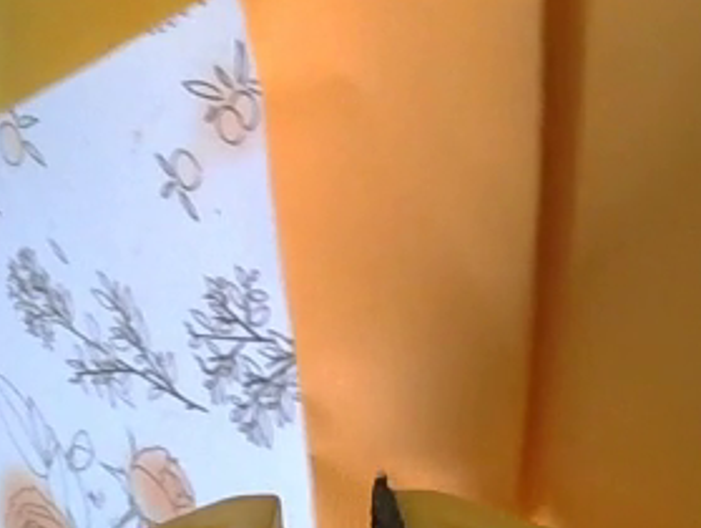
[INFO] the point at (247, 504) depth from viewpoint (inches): 3
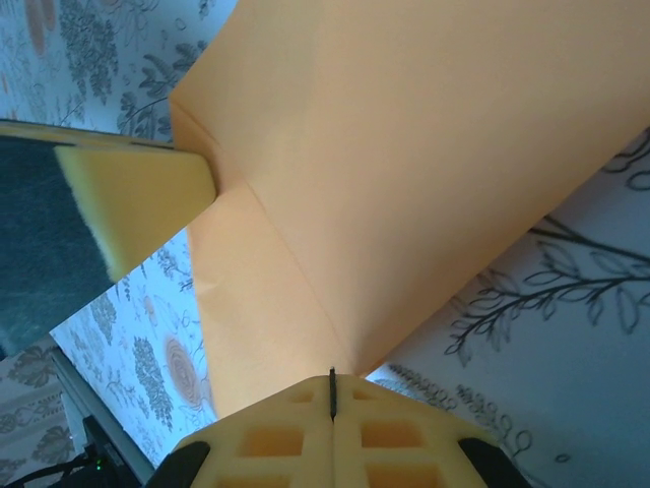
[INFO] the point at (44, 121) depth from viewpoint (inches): 12
